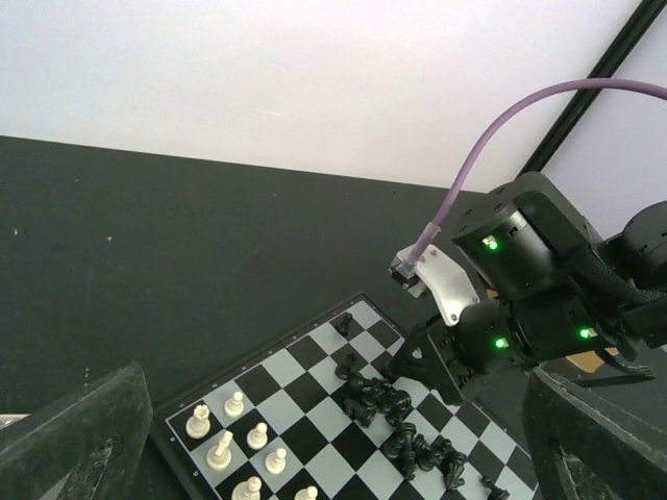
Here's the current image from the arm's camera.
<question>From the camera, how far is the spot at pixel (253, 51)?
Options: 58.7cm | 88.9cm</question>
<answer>58.7cm</answer>
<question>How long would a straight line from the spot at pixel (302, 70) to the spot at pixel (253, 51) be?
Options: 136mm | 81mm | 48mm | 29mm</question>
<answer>81mm</answer>
